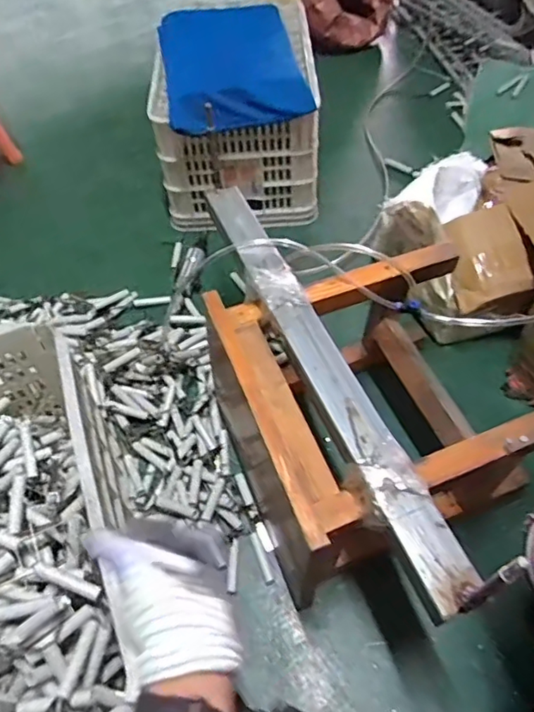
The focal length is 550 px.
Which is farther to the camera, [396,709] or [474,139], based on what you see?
[474,139]

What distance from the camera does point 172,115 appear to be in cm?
107.0

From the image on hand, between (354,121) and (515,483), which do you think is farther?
(354,121)

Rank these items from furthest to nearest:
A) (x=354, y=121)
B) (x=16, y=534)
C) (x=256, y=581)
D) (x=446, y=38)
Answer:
(x=446, y=38) → (x=354, y=121) → (x=256, y=581) → (x=16, y=534)

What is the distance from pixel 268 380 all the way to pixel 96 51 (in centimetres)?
153.6

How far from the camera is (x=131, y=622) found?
38.4 cm

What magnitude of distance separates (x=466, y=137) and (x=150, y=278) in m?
0.924

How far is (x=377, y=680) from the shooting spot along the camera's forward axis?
2.509 feet

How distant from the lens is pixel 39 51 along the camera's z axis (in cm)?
180.9

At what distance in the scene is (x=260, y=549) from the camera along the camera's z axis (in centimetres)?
86.4

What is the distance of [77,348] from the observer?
0.987 metres

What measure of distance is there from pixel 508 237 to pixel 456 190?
158 millimetres

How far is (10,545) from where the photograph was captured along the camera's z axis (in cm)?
63.5

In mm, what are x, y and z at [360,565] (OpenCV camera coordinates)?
(143, 320, 846)

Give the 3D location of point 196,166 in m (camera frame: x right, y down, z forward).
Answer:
(-0.152, -0.407, 1.182)

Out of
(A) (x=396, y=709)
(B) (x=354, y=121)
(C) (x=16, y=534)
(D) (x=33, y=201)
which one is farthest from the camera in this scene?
(B) (x=354, y=121)

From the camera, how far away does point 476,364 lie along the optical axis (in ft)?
3.423

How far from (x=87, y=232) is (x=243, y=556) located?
849 millimetres

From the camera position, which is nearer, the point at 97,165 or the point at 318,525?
the point at 318,525

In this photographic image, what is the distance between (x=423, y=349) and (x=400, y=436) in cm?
18.7

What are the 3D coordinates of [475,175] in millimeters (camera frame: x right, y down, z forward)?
(409, -353, 1084)

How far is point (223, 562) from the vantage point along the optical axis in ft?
2.768

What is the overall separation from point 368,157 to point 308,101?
1.377 ft
